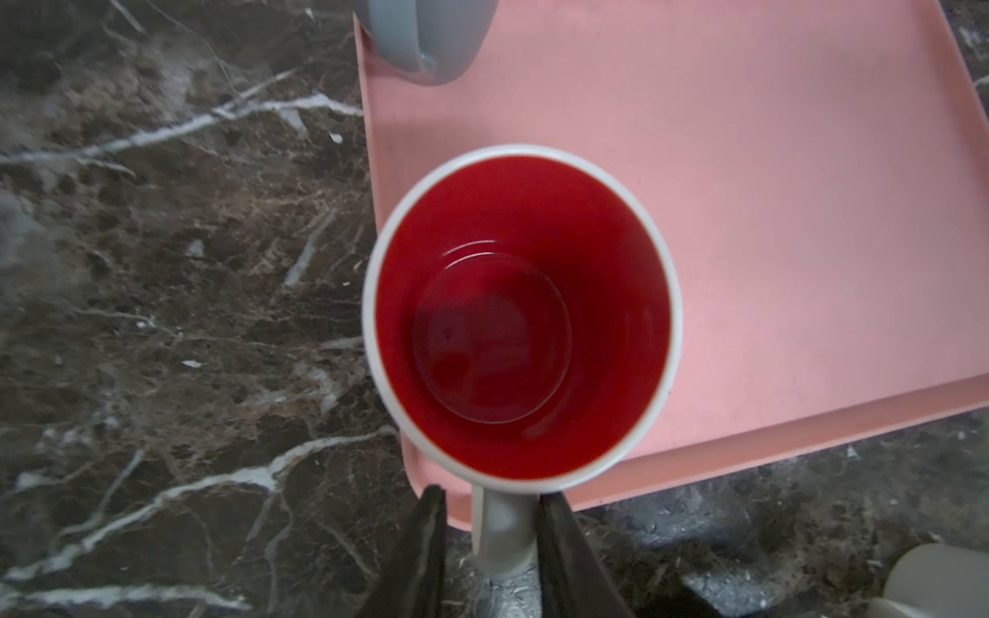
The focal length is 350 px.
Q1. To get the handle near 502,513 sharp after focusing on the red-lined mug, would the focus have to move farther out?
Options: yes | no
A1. no

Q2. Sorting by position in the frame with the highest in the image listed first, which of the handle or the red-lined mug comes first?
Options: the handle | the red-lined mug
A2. the red-lined mug

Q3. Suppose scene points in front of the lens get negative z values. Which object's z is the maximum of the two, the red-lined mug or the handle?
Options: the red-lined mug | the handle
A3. the handle

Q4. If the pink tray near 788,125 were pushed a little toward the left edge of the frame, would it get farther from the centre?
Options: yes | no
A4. no

